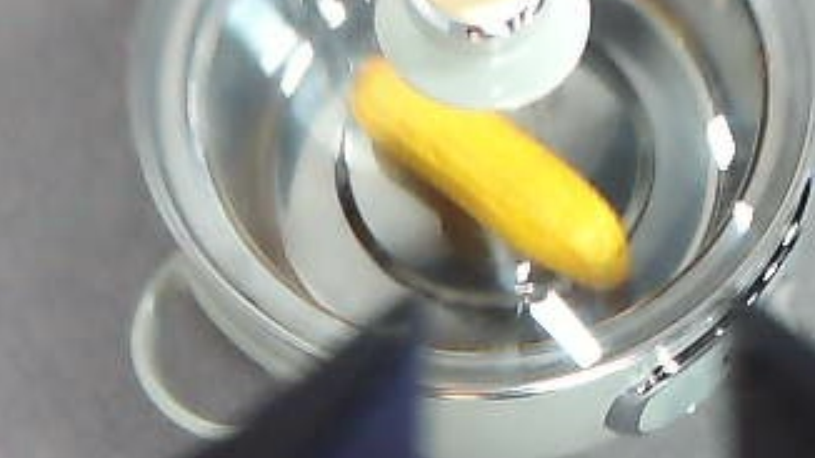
The longest visible dimension of the yellow corn at (x=473, y=158) is 0.130 metres.
Seen from the camera, the yellow corn at (x=473, y=158) lies at a depth of 0.427 metres.
The yellow corn at (x=473, y=158) measures 0.039 metres across.
